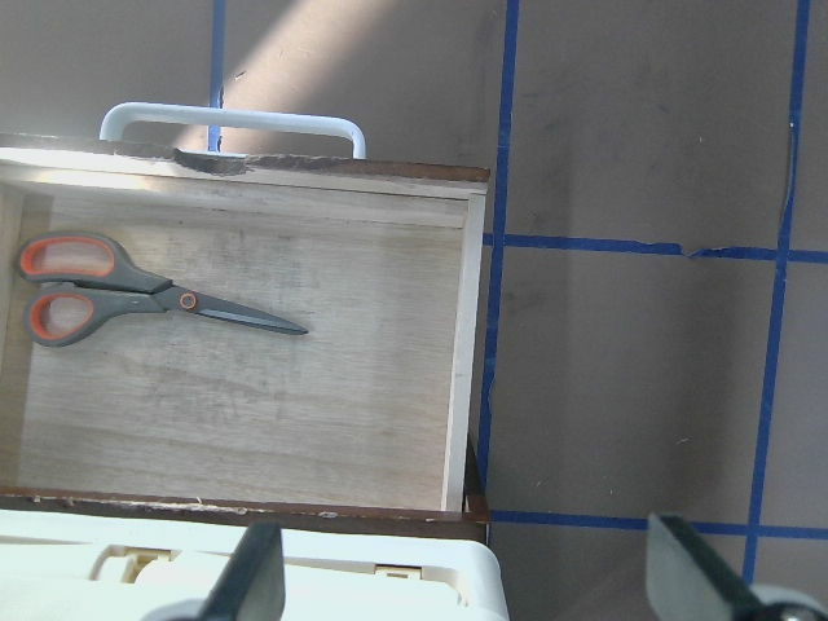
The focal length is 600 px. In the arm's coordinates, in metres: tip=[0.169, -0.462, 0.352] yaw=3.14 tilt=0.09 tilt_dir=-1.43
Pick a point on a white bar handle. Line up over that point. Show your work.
White bar handle: pixel (127, 113)
Where the gripper would land: (444, 398)
Offset right in the image ≈ -0.190 m
Offset up in the image ≈ 0.183 m
Image right, in the arm's axes = (cos(yaw), sin(yaw)) = (cos(3.14), sin(3.14)) = (-1.000, 0.002)
Image up, in the arm's axes = (-sin(yaw), cos(yaw)) = (-0.002, -1.000)
Move = offset right × image right + offset up × image up = -0.190 × (-1.000, 0.002) + 0.183 × (-0.002, -1.000) = (0.190, -0.183) m
Target = tip + move = (0.169, -0.462) + (0.190, -0.183) = (0.359, -0.645) m
Length of the move = √(0.190² + (-0.183)²) = 0.264 m
Lined up to begin with (within 0.02 m)? 0.264 ≥ 0.02, so no
